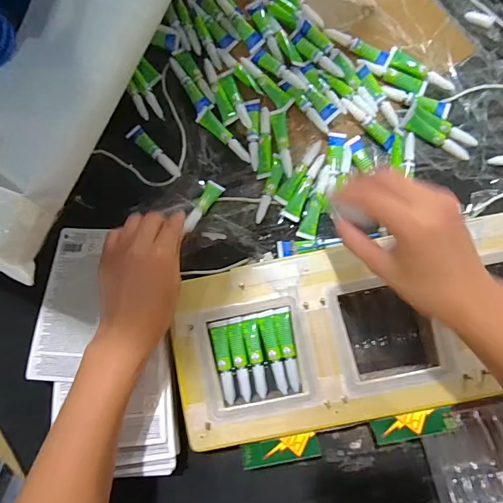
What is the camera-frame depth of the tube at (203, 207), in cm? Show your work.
Edge pixels: (217, 183), (183, 232)
True size parallel to the image plane ≈ 6.5 cm
Size in the image = sqrt((217 - 183)^2 + (232 - 183)^2) = 60 px
Focal length ≈ 390 px
Distance from the camera = focal length * true size / size in the image = 390 * 6.5 / 60 = 42.2 cm
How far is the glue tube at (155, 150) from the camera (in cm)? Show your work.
Edge pixels: (131, 130), (178, 177)
True size parallel to the image plane ≈ 7.8 cm
Size in the image = sqrt((178 - 131)^2 + (177 - 130)^2) = 66 px
Distance from the camera = focal length * true size / size in the image = 390 * 7.8 / 66 = 46.1 cm
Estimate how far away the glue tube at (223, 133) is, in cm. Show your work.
Edge pixels: (202, 107), (249, 164)
True size parallel to the image plane ≈ 8.5 cm
Size in the image = sqrt((249 - 202)^2 + (164 - 107)^2) = 74 px
Distance from the camera = focal length * true size / size in the image = 390 * 8.5 / 74 = 44.8 cm
